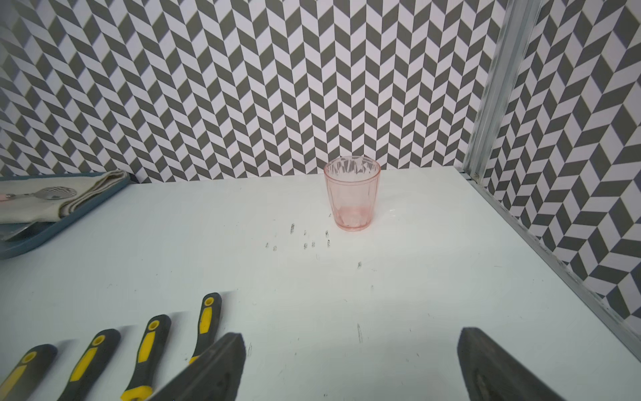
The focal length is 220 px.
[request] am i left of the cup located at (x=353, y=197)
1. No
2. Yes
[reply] 2
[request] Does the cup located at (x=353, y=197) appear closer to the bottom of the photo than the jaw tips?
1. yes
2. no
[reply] 2
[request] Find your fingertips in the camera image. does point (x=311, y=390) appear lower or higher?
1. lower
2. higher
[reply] 1
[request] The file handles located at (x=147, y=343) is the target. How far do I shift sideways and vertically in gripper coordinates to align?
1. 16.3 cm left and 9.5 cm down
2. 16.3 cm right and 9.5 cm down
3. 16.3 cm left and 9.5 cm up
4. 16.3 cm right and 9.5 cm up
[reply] 1
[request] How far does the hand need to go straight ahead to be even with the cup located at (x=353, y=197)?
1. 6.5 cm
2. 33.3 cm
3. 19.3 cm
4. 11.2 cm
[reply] 3
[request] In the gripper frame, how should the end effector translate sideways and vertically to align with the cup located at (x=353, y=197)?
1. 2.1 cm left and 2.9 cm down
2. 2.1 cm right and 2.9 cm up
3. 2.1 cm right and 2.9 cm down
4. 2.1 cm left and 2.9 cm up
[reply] 3
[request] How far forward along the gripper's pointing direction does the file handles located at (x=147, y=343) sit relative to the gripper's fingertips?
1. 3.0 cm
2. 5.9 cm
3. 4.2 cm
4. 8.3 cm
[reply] 2
